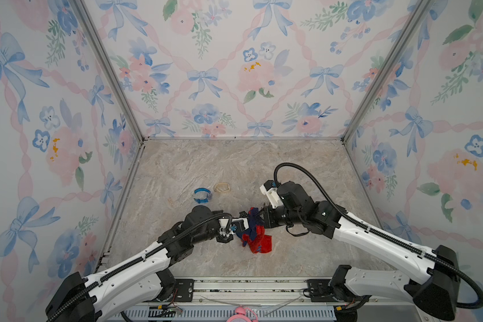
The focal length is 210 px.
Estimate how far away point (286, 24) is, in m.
0.83
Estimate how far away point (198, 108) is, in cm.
112.3
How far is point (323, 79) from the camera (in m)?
1.00
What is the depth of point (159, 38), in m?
0.86
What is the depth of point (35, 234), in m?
0.59
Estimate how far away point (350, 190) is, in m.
1.03
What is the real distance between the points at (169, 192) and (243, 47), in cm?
71.9
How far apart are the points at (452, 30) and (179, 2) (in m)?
0.90
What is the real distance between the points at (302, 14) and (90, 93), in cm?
86.8
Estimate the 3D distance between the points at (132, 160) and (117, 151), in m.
0.16
